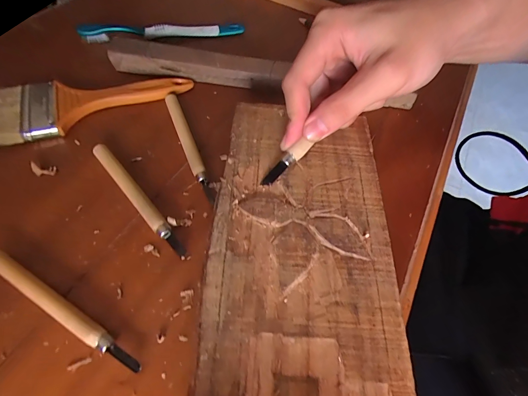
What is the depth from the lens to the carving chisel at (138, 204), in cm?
23.5
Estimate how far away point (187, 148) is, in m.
0.264
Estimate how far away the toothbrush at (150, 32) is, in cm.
36.2
